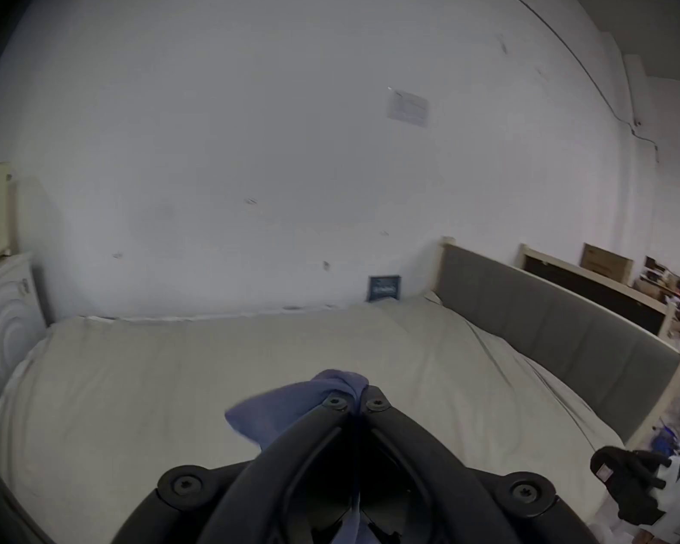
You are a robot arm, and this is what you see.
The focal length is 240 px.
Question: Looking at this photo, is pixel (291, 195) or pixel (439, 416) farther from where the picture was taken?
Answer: Pixel (291, 195).

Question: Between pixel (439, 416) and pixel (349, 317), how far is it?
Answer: 583 mm.

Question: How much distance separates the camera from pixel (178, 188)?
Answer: 833 mm.

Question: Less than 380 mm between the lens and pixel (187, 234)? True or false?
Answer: False.

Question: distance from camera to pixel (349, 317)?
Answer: 1023 mm.

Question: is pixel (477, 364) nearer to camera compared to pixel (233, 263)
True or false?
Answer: True.

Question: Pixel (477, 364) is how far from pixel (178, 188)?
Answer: 1290 mm.

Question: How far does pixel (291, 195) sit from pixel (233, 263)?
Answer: 378 mm.

